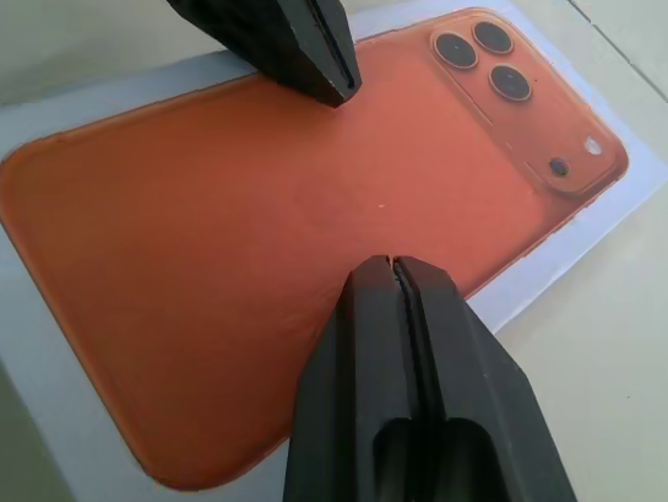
Question: is the spot at pixel (364, 139) further away than 17 cm from cam
Reply YES or NO.
Answer: NO

Question: How much distance lies between the lid at (210, 278) and the spot at pixel (197, 131), point to point, in cm?
Answer: 3.6

Question: Estimate the real-world distance between the spot at pixel (153, 166) and the spot at pixel (269, 312). Measure in cm.
Answer: 4.0

